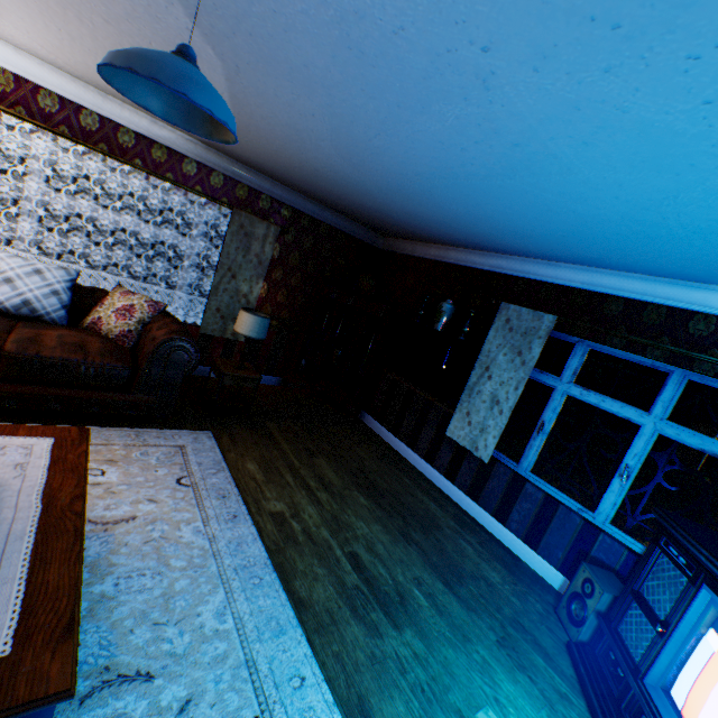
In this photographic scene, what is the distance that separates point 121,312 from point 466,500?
4727 mm

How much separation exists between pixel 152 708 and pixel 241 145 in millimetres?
4712

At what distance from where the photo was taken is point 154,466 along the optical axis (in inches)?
128

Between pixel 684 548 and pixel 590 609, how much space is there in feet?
3.48

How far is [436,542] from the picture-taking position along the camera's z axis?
12.2 ft

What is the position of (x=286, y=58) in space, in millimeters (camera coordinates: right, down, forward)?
(-407, -1687, 2018)

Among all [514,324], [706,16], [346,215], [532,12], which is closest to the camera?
[706,16]

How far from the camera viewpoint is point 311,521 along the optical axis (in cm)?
335

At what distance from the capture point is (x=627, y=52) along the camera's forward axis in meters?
1.22

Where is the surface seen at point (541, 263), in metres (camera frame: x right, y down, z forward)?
(2.16, -1.13, 4.25)

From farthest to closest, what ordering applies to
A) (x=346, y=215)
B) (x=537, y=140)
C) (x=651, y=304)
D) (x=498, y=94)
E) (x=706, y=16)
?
(x=346, y=215) > (x=651, y=304) > (x=537, y=140) > (x=498, y=94) > (x=706, y=16)

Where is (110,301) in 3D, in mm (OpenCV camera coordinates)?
(-2861, -665, 4133)

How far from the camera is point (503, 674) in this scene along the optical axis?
2.51m

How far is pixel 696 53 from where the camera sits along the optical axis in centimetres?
114

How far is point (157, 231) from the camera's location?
4844 mm

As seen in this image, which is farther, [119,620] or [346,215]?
[346,215]

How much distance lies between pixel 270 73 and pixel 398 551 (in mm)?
3877

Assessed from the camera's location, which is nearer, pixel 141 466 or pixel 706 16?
pixel 706 16

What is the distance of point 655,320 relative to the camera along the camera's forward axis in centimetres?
341

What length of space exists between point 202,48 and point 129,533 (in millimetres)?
3226

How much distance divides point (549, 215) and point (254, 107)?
8.23ft

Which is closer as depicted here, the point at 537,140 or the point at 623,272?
the point at 537,140

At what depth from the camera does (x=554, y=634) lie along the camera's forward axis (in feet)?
10.0
